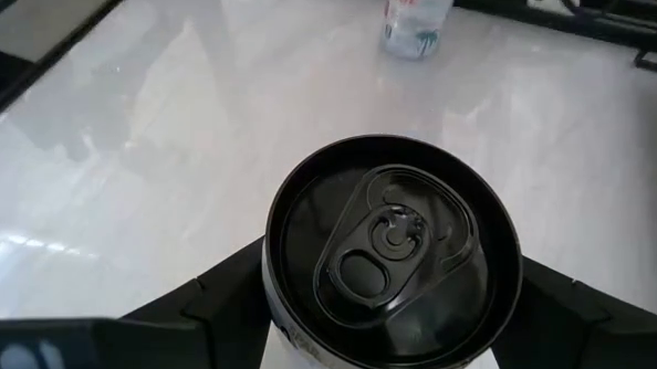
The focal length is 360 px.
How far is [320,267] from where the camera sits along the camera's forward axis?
0.267 ft

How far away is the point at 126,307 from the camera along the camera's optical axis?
8.82 inches

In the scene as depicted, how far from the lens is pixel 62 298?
0.226m

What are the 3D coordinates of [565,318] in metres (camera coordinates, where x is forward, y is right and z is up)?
(0.062, 0.043, -0.024)

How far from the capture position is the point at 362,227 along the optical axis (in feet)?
0.270

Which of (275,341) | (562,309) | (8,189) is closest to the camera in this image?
(562,309)

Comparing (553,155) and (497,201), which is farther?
(553,155)

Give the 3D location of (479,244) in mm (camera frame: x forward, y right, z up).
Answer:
(87, 37, -15)

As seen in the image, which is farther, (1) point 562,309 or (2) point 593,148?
(2) point 593,148

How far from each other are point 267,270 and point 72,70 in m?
0.361

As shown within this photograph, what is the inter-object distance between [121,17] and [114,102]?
0.418 ft

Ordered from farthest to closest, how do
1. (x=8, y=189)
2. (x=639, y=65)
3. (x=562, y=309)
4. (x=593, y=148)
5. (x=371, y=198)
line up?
(x=639, y=65)
(x=593, y=148)
(x=8, y=189)
(x=371, y=198)
(x=562, y=309)

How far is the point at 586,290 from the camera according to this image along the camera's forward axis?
0.069 meters

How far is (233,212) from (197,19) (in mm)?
243

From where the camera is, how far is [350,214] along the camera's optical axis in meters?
0.086

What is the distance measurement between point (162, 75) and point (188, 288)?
12.59 inches

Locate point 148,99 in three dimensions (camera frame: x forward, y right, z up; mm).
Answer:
(320, -158, 74)

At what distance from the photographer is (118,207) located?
0.262 meters

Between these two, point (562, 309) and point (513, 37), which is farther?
point (513, 37)

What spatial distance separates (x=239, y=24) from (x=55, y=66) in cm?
17.5

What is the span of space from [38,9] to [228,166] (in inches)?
11.36

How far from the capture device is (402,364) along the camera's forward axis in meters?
0.074

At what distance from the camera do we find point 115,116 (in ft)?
1.011
